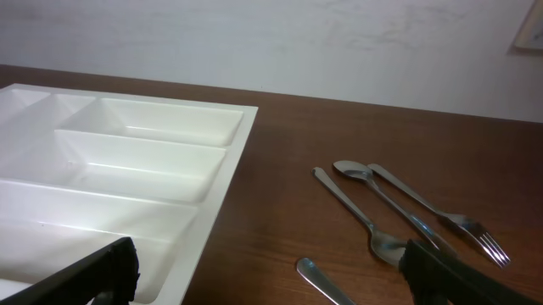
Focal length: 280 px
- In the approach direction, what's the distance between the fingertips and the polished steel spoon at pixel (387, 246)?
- 0.143 meters along the approach axis.
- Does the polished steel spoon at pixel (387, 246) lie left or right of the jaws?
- Pretty sure it's right.
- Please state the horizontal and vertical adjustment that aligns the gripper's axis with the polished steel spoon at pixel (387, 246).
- You'd move 0.120 meters right and 0.134 meters down.
